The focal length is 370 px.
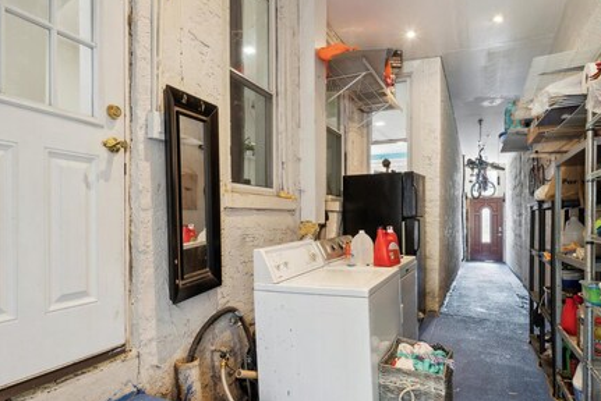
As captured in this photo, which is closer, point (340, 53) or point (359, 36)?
point (340, 53)

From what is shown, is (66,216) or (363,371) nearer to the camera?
(66,216)

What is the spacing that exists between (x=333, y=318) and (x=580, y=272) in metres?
1.82

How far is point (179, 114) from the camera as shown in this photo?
5.64ft

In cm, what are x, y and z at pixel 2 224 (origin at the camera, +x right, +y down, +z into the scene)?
(-92, 8, 110)

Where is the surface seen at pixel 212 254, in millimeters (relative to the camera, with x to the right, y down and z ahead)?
(-468, 287, 1924)

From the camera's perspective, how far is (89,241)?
1373 millimetres

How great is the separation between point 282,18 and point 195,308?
2.34 m

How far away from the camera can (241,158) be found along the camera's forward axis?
250 cm

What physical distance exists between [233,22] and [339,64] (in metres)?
1.17

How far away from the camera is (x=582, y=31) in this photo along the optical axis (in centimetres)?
291

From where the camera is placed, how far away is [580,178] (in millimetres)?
2561

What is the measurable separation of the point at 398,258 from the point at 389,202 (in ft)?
3.90

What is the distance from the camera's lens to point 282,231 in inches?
107

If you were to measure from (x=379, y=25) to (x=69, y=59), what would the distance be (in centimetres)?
322

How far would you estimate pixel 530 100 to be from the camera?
3006 millimetres

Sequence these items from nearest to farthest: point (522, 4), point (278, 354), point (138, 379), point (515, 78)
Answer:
point (138, 379), point (278, 354), point (522, 4), point (515, 78)

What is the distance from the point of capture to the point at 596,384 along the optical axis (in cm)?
183

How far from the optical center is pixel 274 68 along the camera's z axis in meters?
2.91

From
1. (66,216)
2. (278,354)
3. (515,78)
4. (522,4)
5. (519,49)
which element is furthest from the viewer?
(515,78)

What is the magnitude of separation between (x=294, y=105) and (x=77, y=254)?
2.10m

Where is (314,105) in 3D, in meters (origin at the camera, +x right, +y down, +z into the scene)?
(0.11, -0.76, 3.02)

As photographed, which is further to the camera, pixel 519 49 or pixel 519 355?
pixel 519 49
